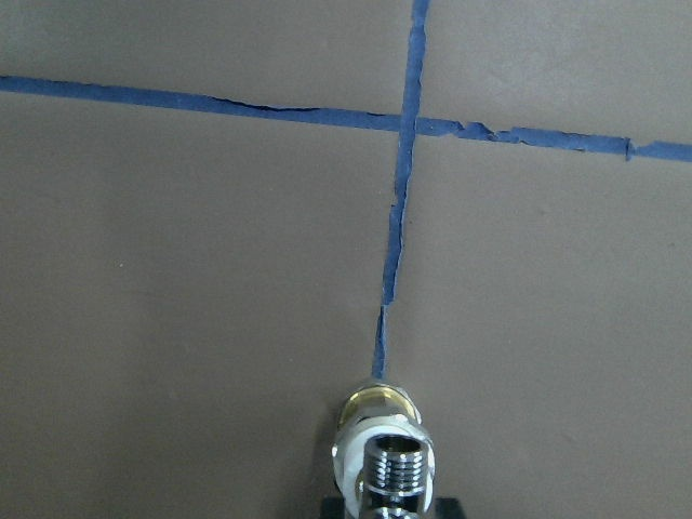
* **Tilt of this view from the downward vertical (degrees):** 4 degrees
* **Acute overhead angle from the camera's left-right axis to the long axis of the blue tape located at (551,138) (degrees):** 6 degrees
